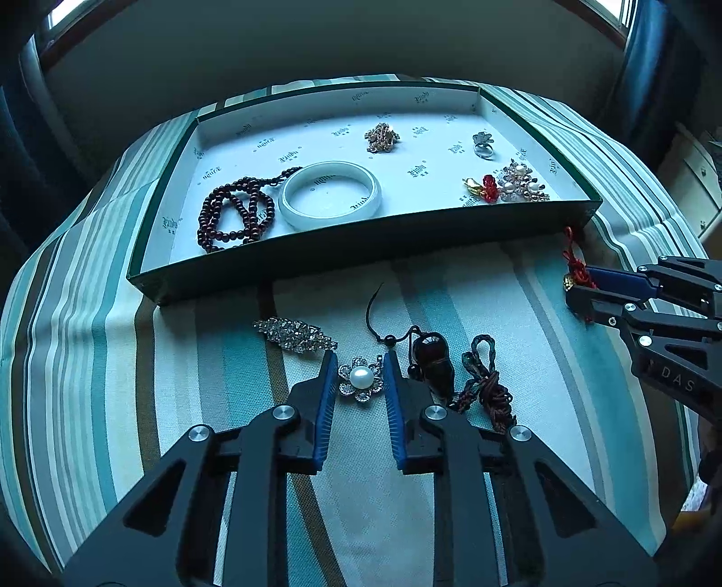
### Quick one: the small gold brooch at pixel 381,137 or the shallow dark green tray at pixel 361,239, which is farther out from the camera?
The small gold brooch.

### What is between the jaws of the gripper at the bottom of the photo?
A flower-shaped brooch with a white pearl-like center is between the jaws.

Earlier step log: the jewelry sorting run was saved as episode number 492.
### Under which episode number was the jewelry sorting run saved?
It was saved as episode number 492.

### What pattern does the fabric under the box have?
Multicolored stripes

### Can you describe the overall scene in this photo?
Two dark robot grippers are working over a striped fabric surface with jewelry on it. A shallow box with a white interior holds a beaded strand, a pale bangle and several small ornaments, while other pieces lie on the fabric in front of it. Curtains and window edges are visible in the background.

